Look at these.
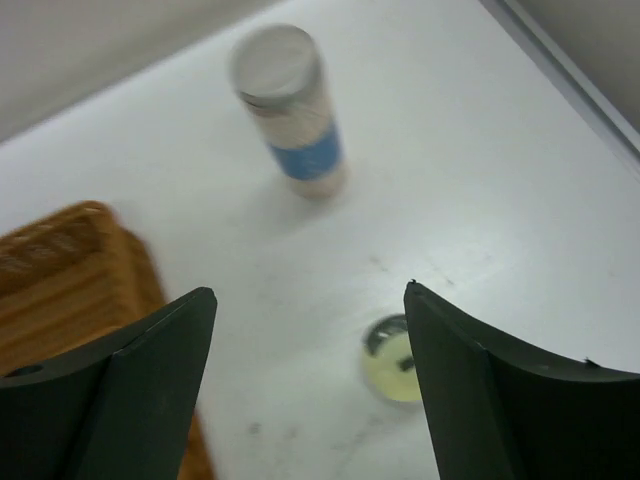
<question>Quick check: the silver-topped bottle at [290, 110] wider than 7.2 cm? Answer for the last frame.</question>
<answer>nope</answer>
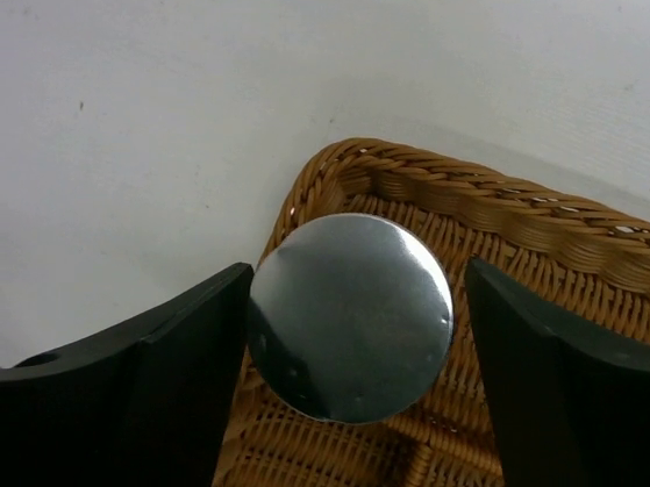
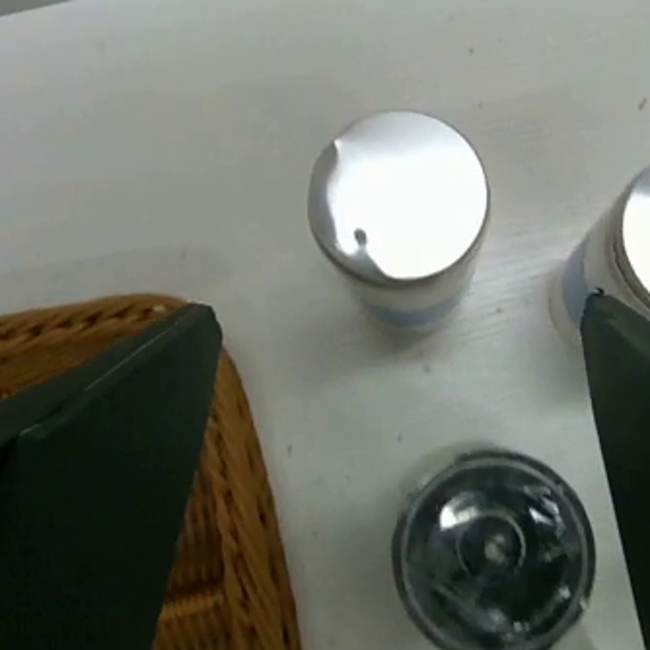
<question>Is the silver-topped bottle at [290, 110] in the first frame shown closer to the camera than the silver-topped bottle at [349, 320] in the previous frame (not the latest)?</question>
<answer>nope</answer>
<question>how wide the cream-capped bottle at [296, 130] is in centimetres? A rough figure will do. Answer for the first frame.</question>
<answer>5</answer>
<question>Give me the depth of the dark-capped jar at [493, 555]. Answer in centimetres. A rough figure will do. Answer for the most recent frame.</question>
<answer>23</answer>
